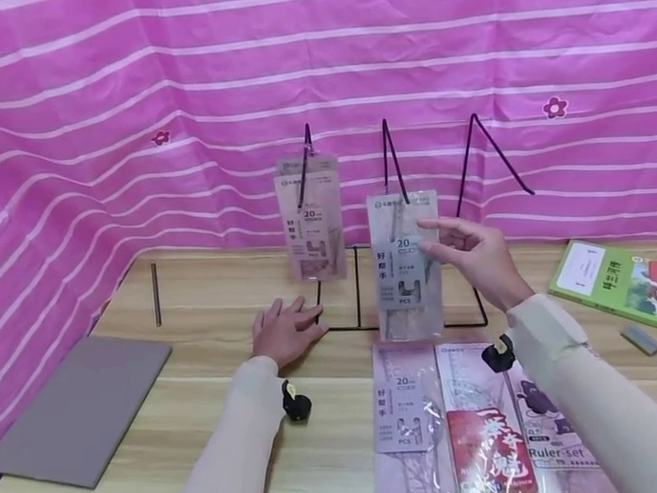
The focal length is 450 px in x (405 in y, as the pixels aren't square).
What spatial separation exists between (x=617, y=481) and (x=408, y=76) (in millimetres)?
553

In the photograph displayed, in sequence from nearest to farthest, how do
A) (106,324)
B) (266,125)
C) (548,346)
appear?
(548,346) → (266,125) → (106,324)

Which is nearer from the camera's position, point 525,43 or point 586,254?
point 525,43

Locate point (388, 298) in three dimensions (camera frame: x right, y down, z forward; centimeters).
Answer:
(7.5, 7.2, 57.5)

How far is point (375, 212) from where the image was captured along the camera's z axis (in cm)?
54.0

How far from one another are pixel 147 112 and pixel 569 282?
27.57 inches

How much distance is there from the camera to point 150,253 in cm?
86.6

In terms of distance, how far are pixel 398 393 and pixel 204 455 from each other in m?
0.26

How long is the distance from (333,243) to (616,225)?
0.50 metres

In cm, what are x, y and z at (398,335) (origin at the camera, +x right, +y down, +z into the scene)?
(9.1, 13.0, 59.8)

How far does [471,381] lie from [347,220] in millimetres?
332

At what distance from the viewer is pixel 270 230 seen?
0.81 metres

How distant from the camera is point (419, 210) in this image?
538 mm

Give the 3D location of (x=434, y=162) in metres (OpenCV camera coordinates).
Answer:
(0.165, -0.145, 0.702)

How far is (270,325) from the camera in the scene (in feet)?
2.12

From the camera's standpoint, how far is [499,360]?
50.5cm

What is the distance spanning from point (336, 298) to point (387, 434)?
252mm

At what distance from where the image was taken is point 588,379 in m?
0.41

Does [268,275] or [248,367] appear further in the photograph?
[268,275]

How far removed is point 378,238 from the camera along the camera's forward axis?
0.55 metres

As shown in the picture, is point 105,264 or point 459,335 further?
point 105,264

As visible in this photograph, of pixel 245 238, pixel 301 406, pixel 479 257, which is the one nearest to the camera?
pixel 479 257

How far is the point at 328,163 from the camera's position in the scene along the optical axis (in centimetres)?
61.5
